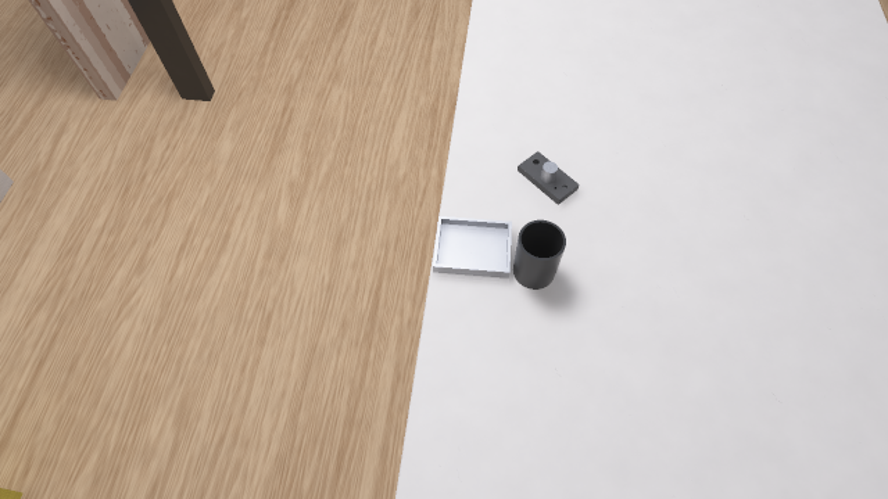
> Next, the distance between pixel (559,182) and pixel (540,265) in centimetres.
About 24cm.
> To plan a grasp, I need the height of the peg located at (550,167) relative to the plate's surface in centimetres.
About 3cm.
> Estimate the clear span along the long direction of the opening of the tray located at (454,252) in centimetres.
About 12cm.
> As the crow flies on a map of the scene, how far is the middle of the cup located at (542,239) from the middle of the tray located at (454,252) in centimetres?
About 12cm.
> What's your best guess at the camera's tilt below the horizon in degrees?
About 60°.
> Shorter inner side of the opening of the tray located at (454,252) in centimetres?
About 9cm.
